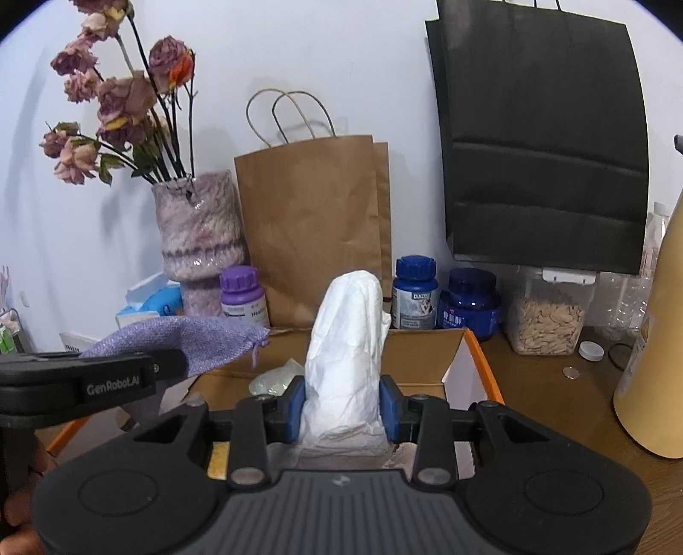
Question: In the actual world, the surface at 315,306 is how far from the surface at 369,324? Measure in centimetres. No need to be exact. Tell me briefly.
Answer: 29 cm

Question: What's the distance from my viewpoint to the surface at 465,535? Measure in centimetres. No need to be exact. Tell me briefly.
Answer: 4 cm.

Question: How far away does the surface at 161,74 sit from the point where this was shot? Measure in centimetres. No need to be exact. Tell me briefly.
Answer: Estimated at 23 cm.

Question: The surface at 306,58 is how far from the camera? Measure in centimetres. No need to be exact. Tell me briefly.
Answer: 36 cm.

